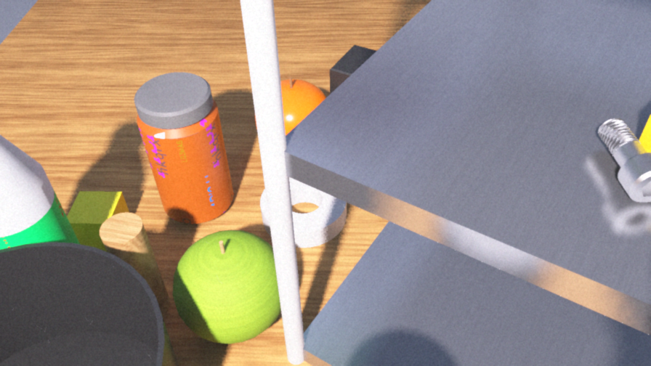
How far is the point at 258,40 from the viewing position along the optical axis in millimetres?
226

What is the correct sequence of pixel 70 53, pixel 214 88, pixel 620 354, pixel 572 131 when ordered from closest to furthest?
pixel 572 131
pixel 620 354
pixel 214 88
pixel 70 53

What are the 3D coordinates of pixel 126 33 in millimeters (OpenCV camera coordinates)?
(-249, -188, 731)

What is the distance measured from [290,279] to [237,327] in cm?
6.5

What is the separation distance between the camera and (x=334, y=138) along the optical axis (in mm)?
275

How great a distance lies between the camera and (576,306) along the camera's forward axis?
40.7 cm

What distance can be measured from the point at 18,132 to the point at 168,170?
0.243 m

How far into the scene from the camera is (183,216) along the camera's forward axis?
48.0 cm

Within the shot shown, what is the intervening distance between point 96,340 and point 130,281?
91mm

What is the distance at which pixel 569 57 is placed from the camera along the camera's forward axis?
1.054 ft

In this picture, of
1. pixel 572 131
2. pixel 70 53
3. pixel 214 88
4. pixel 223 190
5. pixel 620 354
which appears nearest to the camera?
pixel 572 131

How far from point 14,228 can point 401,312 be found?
254mm

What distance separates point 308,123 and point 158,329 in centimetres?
13.6

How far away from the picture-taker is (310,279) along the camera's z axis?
0.448 meters

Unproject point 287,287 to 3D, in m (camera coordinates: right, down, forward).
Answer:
(-0.022, 0.061, 0.337)

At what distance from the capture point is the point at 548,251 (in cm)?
22.3

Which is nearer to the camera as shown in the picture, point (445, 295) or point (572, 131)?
point (572, 131)

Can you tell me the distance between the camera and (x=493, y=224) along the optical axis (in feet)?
0.766

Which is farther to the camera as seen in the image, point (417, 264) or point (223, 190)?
point (223, 190)

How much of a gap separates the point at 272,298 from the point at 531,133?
195 millimetres

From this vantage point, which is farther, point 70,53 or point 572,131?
point 70,53

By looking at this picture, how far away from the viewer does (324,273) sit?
0.453 meters

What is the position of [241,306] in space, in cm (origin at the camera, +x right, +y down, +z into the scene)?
(-5.3, 7.8, 36.7)
